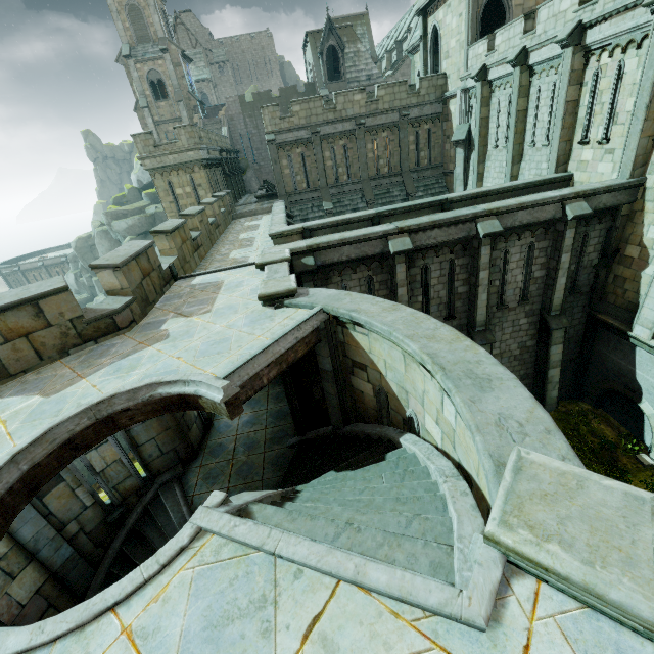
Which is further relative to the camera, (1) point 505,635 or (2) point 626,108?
(2) point 626,108

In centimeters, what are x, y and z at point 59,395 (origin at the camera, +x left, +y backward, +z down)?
(467, -571, 121)

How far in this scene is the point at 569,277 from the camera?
1348cm

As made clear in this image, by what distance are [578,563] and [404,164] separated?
2702 cm

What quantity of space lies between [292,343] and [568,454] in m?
4.37

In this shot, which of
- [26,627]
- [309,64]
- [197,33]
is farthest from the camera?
[197,33]

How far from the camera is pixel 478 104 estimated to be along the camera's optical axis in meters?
19.2

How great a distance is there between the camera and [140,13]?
35.8 metres

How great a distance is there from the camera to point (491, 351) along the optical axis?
539 inches

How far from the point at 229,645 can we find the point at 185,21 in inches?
3687

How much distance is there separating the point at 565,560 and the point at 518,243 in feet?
41.9

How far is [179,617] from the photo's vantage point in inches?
100

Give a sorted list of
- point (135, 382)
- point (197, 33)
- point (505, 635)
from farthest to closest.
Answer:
point (197, 33) → point (135, 382) → point (505, 635)

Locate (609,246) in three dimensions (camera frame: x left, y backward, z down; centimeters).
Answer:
(-1119, -1295, -318)

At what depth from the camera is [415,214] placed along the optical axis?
14.5 meters

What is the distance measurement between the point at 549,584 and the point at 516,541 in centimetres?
44

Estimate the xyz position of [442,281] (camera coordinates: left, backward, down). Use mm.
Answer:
(-4553, -12836, -1785)

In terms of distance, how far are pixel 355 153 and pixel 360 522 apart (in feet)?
84.7

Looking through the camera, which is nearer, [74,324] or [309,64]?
[74,324]

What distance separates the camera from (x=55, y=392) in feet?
19.1

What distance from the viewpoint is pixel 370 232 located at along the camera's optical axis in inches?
443

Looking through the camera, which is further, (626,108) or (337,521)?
(626,108)

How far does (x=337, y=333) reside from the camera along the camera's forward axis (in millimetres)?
7160
